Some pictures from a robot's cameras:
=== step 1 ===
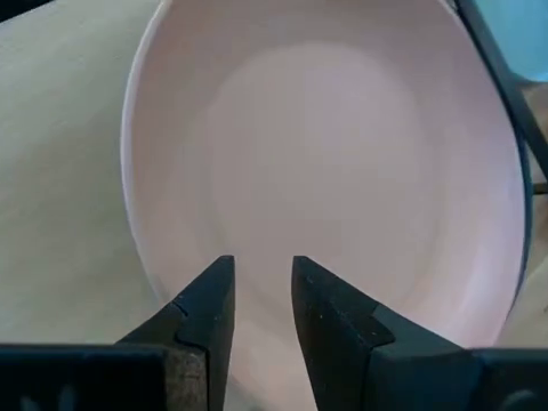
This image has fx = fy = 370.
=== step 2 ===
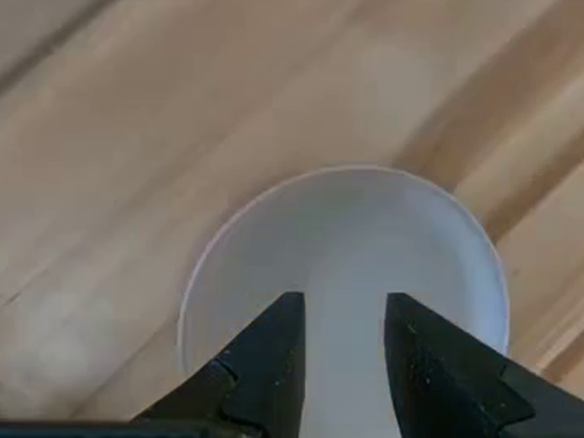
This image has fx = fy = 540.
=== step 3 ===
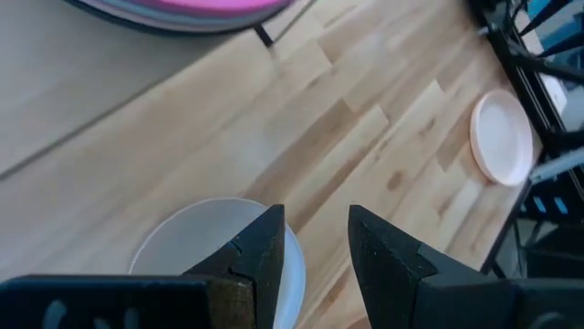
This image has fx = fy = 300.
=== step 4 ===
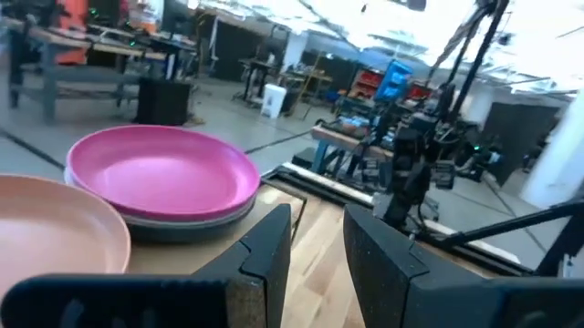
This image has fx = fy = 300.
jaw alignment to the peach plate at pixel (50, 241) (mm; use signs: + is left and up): [203, -80]
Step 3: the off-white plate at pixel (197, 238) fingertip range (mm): 241
